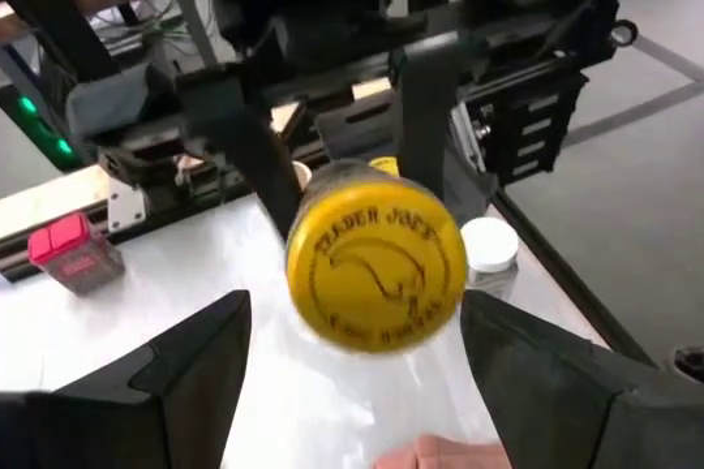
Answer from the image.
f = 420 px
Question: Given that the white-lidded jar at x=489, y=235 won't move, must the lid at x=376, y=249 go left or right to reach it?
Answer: right

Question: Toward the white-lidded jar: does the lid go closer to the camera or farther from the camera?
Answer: farther

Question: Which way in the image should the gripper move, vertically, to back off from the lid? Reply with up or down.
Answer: down

